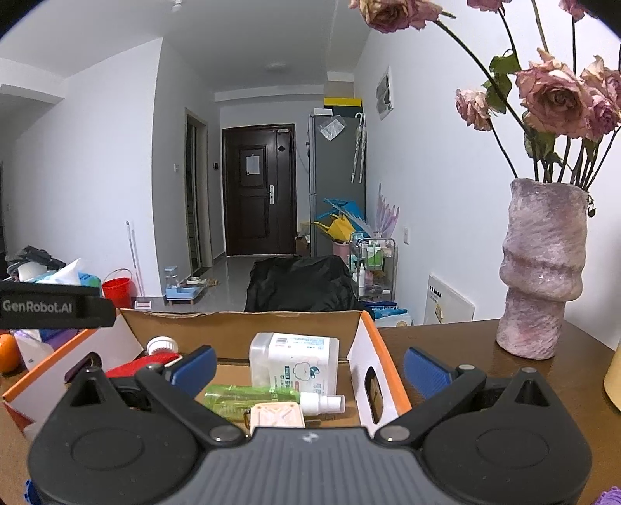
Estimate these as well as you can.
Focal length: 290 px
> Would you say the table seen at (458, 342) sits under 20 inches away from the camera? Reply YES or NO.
YES
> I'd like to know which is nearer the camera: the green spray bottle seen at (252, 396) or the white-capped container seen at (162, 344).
green spray bottle
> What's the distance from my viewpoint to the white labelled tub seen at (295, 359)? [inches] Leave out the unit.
10.2
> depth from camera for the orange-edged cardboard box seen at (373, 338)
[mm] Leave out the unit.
274
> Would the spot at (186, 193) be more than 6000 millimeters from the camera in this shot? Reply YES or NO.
NO
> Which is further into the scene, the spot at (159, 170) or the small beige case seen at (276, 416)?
spot at (159, 170)
